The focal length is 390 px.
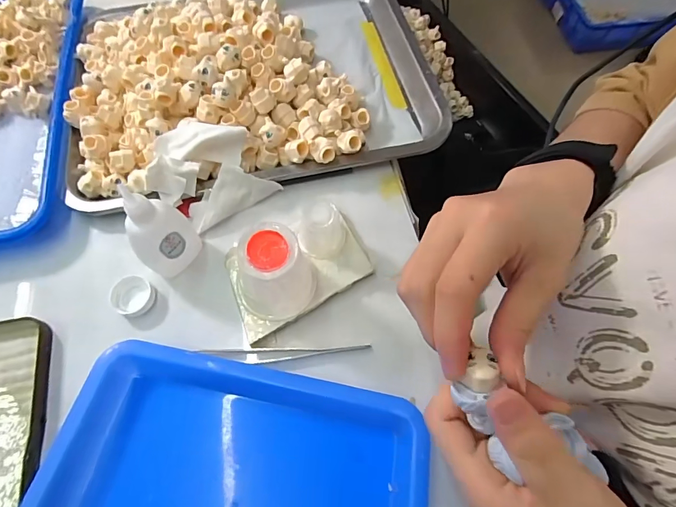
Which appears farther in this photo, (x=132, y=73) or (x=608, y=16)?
(x=608, y=16)

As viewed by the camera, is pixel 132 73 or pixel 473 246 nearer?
pixel 473 246

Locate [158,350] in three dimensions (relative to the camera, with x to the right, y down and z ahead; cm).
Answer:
(-12.2, 6.5, 25.9)

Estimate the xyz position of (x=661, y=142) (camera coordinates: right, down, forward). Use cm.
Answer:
(17.0, -5.9, 21.4)

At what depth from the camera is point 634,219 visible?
0.652 feet

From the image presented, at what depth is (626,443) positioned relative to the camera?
20.9 cm

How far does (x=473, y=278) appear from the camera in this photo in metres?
0.172

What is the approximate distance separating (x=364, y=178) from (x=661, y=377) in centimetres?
23.9

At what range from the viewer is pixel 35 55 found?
0.366 metres

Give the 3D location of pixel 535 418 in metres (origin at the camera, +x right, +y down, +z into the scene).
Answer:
(0.080, 0.067, 0.168)

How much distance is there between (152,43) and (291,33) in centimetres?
12.7

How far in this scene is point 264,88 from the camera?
0.321 m

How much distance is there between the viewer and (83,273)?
305mm

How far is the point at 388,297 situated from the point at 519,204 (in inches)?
5.42

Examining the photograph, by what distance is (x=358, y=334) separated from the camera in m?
0.291

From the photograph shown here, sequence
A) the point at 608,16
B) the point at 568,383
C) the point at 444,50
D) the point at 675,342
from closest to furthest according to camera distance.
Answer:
the point at 675,342, the point at 568,383, the point at 444,50, the point at 608,16

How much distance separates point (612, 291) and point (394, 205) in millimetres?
175

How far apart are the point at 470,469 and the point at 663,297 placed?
0.114 meters

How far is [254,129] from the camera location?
338 mm

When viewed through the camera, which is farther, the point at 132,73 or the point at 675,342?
the point at 132,73

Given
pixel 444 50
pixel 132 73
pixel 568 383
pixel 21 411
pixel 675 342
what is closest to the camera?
pixel 675 342

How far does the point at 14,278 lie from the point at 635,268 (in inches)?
16.16

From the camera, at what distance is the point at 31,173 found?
0.325 meters
